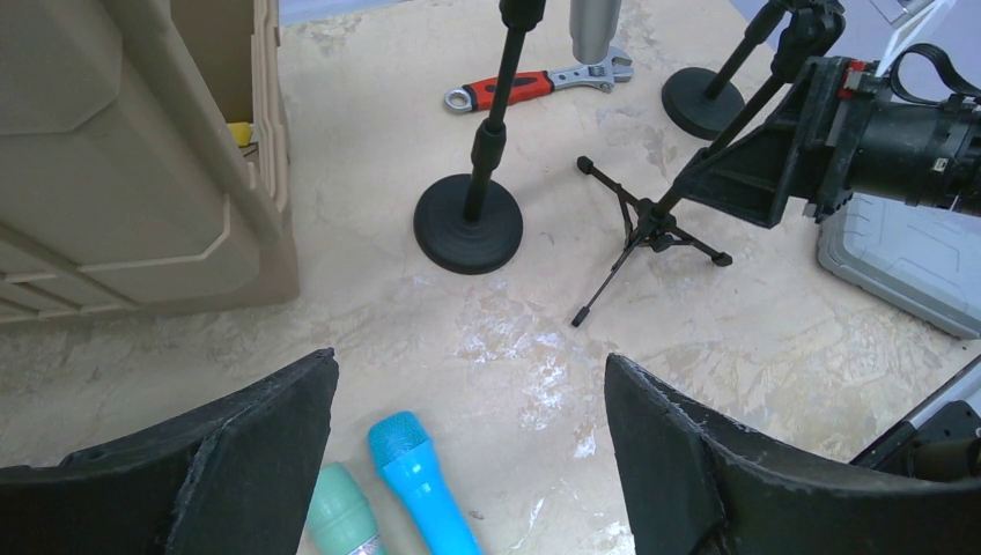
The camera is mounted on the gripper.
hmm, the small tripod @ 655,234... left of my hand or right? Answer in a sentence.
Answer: Aligning the TCP with the small tripod @ 655,234 requires a shift to the right.
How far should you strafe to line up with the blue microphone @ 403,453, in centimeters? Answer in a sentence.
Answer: Laterally, the blue microphone @ 403,453 lies away from the gripper tips by 6.2 centimeters left.
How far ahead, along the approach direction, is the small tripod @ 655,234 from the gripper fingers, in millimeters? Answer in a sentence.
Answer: Looking down the gripper's axis, the fingertips are behind the small tripod @ 655,234 by 267 millimeters.
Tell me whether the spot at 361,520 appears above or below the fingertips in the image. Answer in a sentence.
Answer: In the image, the spot at 361,520 is below the fingertips.
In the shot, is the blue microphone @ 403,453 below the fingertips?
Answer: Yes.
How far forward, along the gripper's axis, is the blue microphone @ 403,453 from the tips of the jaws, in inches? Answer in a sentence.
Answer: The forward offset of the blue microphone @ 403,453 from the gripper's fingertips along the gripper's axis is 2.7 inches.
